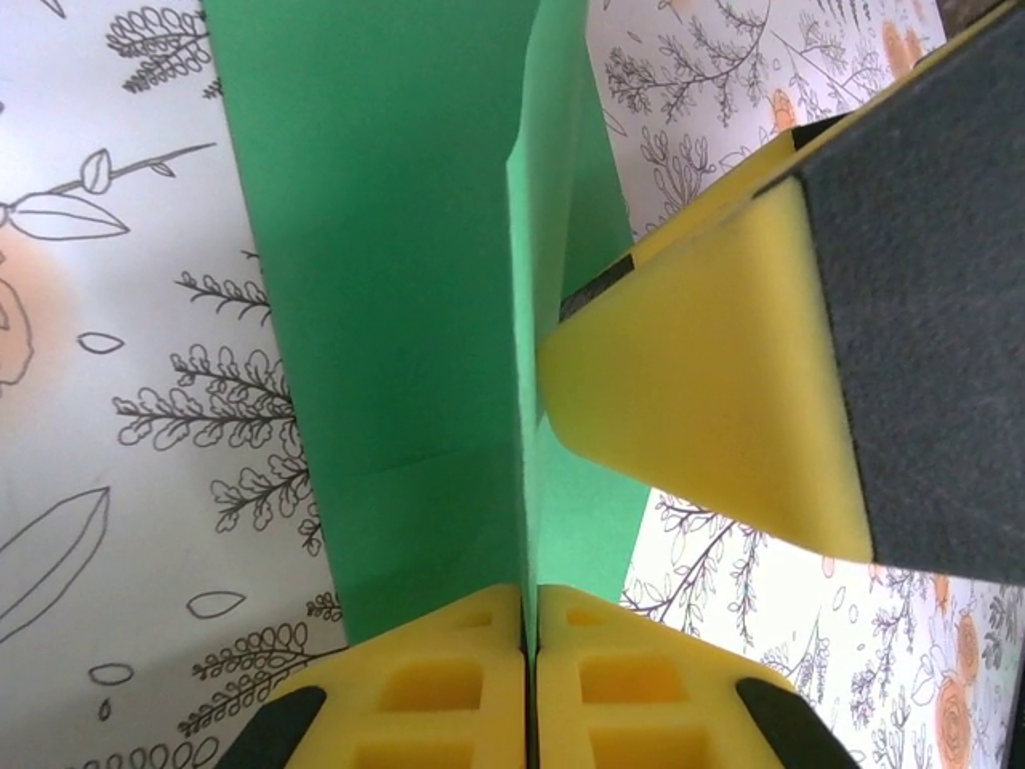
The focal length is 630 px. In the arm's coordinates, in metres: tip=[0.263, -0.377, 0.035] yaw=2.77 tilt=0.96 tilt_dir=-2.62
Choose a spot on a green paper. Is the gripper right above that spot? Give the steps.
Green paper: at (402, 241)
Going straight down, the gripper lands at: (463, 605)
Error right in the image ≈ -0.014 m
Error up in the image ≈ 0.062 m
Image right, in the arm's axes = (cos(yaw), sin(yaw)) = (cos(2.77), sin(2.77)) = (-0.932, 0.363)
Image up, in the arm's axes = (-sin(yaw), cos(yaw)) = (-0.363, -0.932)
Move = error right × image right + error up × image up = -0.014 × (-0.932, 0.363) + 0.062 × (-0.363, -0.932) = (-0.009, -0.063) m
Target = tip + move = (0.263, -0.377) + (-0.009, -0.063) = (0.254, -0.440) m
Length of the move = √((-0.009)² + (-0.063)²) = 0.064 m
Lined up (within 0.02 m)? 0.064 ≥ 0.02, so no
